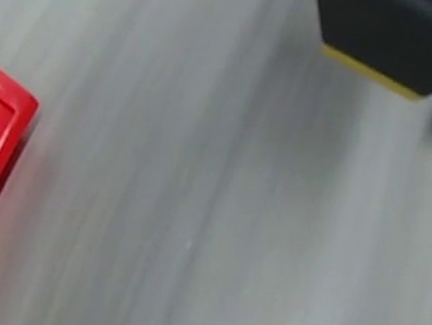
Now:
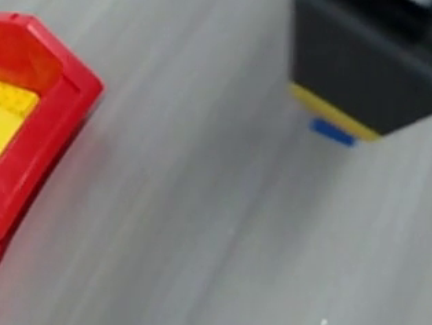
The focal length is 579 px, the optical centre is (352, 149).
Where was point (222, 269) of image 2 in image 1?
[183, 286]
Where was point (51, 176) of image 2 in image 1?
out of view
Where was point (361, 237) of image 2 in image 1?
[329, 234]
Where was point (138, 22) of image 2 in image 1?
[70, 30]
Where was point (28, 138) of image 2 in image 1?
out of view
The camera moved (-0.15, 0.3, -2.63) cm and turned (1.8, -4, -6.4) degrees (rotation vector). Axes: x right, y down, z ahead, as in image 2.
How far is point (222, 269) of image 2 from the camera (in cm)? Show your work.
Match in image 1: (183, 286)
Lens distortion: too large to triangulate
Estimated depth ≈ 29.0 cm
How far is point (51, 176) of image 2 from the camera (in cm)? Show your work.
Match in image 1: out of view, so can't triangulate
Estimated depth ≈ 33.4 cm
